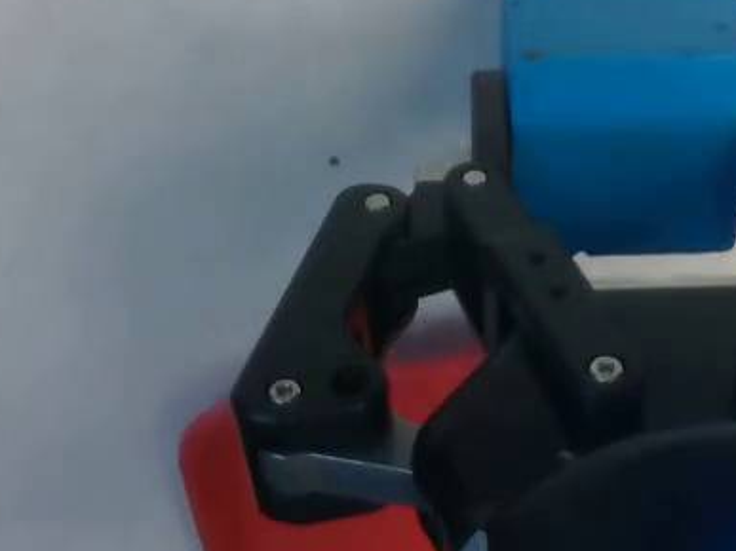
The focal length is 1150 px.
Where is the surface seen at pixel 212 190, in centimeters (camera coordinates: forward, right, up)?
(32.3, -4.3, 2.3)

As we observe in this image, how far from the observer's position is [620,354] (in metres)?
0.136

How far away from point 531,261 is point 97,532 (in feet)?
0.958

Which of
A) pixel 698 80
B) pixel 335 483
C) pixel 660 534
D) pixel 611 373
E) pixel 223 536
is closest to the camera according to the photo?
pixel 660 534

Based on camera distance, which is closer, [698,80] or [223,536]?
[698,80]

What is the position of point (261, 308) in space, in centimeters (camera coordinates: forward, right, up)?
(34.8, -3.2, -1.0)

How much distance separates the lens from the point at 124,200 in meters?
0.326

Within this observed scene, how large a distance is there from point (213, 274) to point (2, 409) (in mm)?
88

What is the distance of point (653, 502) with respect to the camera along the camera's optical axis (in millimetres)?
113

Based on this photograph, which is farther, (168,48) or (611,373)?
(168,48)

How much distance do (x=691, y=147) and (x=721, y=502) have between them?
0.105 metres

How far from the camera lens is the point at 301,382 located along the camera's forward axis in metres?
0.155

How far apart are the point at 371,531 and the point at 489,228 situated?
256 millimetres

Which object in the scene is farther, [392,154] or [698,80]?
[392,154]

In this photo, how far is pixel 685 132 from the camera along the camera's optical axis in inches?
7.90

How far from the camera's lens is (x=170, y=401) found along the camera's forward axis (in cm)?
37.2

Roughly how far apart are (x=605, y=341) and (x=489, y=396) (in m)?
0.016

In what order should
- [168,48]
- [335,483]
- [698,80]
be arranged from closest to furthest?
[335,483] → [698,80] → [168,48]

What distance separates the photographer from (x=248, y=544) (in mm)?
404

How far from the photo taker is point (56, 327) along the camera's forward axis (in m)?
0.354

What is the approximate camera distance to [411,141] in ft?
1.022

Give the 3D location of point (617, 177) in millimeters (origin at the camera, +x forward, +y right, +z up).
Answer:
(208, 45, 18)

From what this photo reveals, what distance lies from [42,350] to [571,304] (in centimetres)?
24.8
